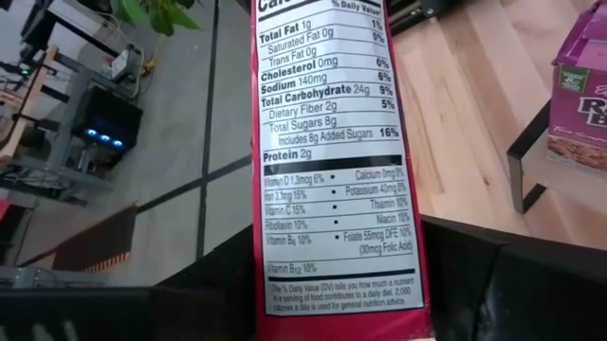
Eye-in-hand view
To line the gripper up with the pink box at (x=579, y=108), it needs to move 14.3 centimetres to the right.
Only counting the approach direction, the pink box is forward of the fingertip plane by 7.7 centimetres.
